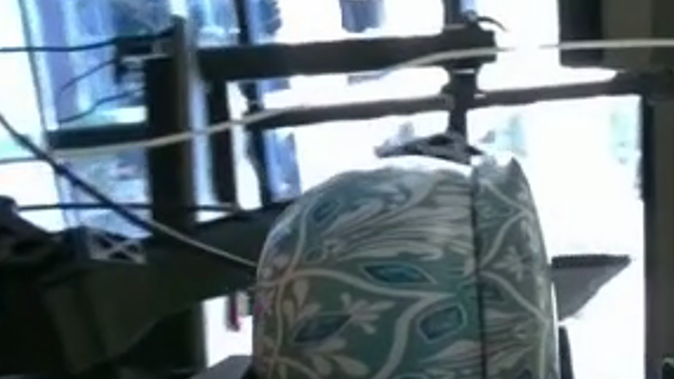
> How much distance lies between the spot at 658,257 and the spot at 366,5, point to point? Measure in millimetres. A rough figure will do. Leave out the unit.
1637
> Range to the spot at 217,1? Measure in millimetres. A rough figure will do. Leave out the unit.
3035
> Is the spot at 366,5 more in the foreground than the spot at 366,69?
no
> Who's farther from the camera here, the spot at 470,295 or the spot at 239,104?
spot at 239,104
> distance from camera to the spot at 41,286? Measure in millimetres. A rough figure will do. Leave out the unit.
428
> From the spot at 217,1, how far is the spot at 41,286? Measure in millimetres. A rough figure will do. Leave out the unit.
2734
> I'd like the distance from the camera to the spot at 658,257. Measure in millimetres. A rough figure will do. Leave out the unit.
3215
